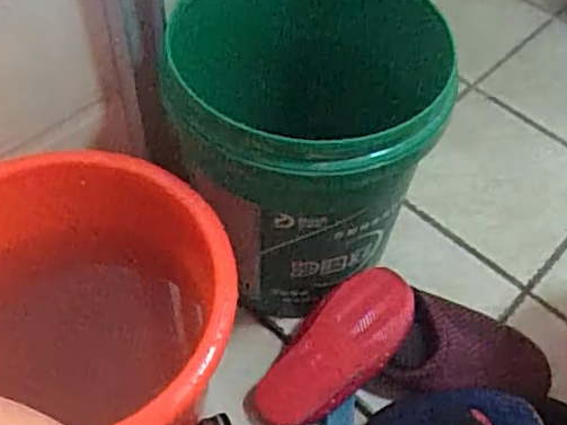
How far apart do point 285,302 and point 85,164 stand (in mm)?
331

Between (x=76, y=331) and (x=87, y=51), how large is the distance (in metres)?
0.36

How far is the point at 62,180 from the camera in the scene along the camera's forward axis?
2.323 ft

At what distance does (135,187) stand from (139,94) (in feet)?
0.46

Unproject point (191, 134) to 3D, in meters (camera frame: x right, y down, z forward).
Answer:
(-0.093, -0.079, 0.669)

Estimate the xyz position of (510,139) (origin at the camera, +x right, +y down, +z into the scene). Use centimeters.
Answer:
(39.6, -12.8, 115.2)

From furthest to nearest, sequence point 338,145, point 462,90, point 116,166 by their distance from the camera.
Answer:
1. point 462,90
2. point 116,166
3. point 338,145

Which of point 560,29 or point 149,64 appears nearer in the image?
point 149,64

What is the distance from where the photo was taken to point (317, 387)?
33.08 inches

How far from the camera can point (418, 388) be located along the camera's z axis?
31.73 inches

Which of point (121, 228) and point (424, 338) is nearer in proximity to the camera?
point (121, 228)

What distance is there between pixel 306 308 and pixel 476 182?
0.39m

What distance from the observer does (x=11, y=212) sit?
2.463ft

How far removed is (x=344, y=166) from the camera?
0.63m

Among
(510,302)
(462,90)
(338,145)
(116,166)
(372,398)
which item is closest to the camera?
(338,145)

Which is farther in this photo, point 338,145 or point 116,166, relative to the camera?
point 116,166

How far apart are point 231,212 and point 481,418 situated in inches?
14.02

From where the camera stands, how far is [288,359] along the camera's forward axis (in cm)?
84.9

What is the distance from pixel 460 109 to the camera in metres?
1.16

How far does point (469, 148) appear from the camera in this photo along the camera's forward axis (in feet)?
3.73

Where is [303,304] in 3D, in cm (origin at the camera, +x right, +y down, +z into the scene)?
(2.7, 12.4, 88.3)

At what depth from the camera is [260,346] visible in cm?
91.8

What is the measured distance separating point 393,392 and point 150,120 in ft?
1.47
